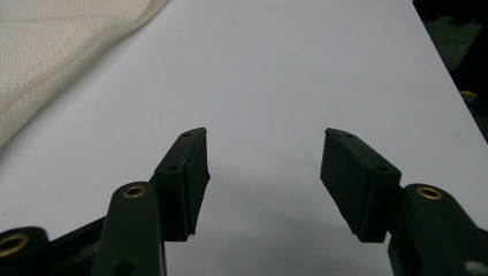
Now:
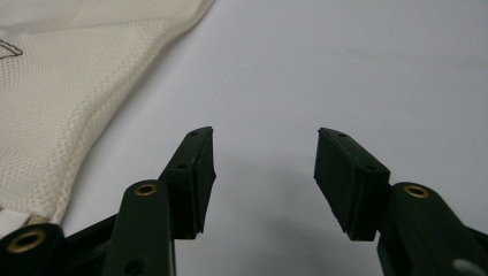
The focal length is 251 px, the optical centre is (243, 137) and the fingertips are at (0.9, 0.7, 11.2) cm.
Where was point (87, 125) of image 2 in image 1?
[4, 113]
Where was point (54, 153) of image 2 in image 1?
out of view
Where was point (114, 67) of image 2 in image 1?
[43, 57]
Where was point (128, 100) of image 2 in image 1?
[58, 91]
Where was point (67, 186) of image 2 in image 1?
out of view
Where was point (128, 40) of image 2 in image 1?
[63, 34]
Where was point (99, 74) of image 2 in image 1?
[25, 63]
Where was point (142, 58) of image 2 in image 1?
[76, 50]
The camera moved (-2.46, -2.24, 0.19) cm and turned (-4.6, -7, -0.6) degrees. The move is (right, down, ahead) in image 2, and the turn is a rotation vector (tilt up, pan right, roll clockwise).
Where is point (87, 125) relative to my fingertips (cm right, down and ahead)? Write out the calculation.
In image 1: (4, 113)
Lens distortion: small
Corrected for the turn = (4, 113) rotated by (4.6, 7, 0.6) degrees = (55, 94)
Disparity in x = 55 - 87 = -32 px
Pixels from centre = 55 - 243 = -188 px
Depth = (focal length * move right - pixels from centre * move ahead) / disparity = (251 * (-2.46) - (-188) * 0.19) / (-32) = (-617.46 - (-35.72)) / (-32) = -581.74 / (-32) = 18.2 cm
Right of the camera: about -11.5 cm
Down from the camera: about -0.9 cm
From the fingertips = (right, down, depth) - fingertips = (-11.5, -0.9, 18.2) - (0.9, 0.7, 11.2) = (-12.4, -1.6, 7.0) cm
Between the fingers? no
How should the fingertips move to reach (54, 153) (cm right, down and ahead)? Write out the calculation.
In image 1: out of view, so can't triangulate
Depth by eye: about 16.7 cm
Right of the camera = (x - centre x) * depth / focal length = (54 - 243) * 16.7 / 251 = -12.6 cm
Down from the camera = (y - centre y) * depth / focal length = (153 - 137) * 16.7 / 251 = 1.1 cm
From the fingertips = (right, down, depth) - fingertips = (-12.6, 1.1, 16.7) - (0.9, 0.7, 11.2) = (-13.5, 0.4, 5.5) cm
Between the fingers? no
